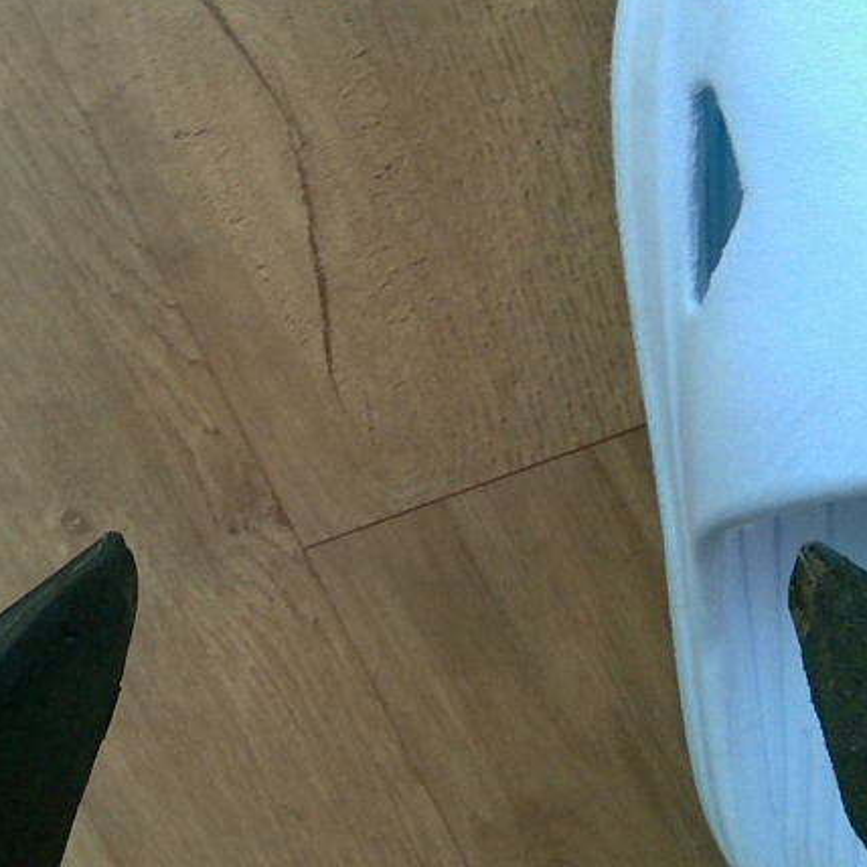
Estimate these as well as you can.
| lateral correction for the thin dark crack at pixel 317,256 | left |
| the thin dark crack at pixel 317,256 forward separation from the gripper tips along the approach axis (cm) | 7.5 |
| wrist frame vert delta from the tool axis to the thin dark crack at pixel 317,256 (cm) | up 1.2 |
